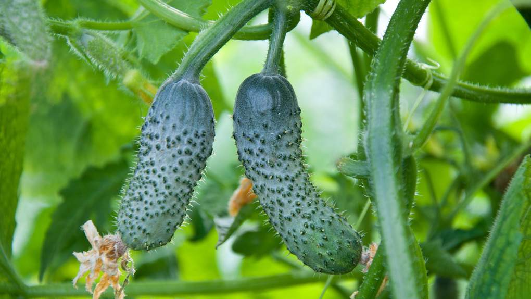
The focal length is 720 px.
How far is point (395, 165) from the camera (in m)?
0.28
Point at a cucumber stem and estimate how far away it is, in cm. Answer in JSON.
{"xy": [276, 42], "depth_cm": 28.6}
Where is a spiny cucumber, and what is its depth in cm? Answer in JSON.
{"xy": [288, 177], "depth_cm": 28.7}
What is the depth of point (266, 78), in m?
0.29
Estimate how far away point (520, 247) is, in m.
0.29
